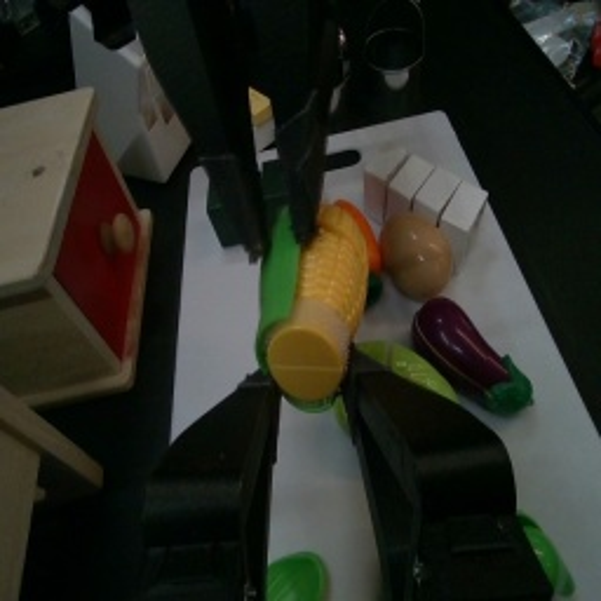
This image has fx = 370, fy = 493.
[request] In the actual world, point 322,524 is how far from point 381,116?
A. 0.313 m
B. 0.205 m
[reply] A. 0.313 m
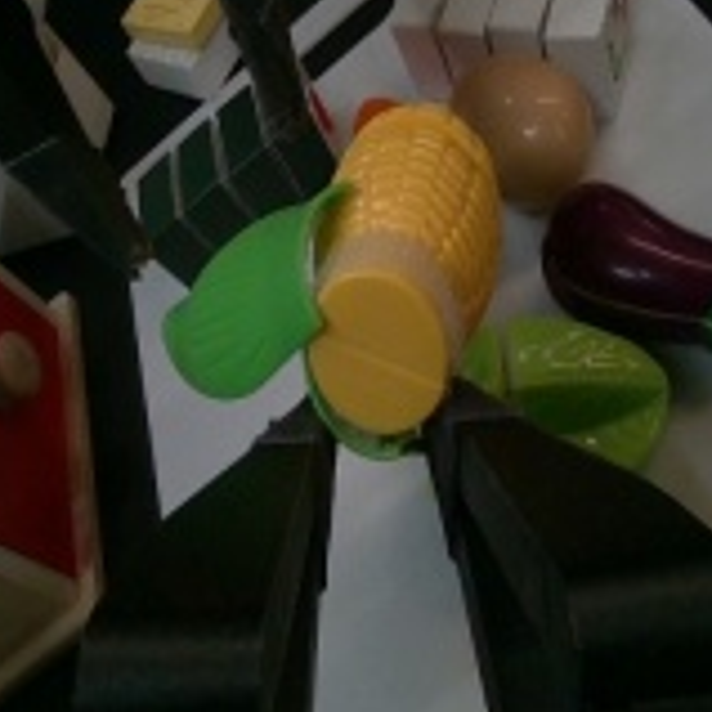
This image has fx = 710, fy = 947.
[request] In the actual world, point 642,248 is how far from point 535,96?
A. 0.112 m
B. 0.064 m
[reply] B. 0.064 m
